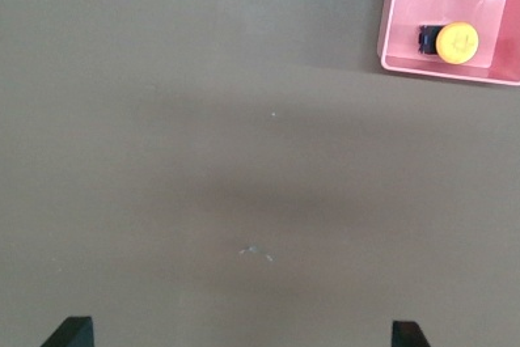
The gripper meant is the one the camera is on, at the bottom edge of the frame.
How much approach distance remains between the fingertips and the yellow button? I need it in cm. 32.4 cm
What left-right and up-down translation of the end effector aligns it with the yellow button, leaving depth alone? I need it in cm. Right: 17.8 cm and up: 12.2 cm
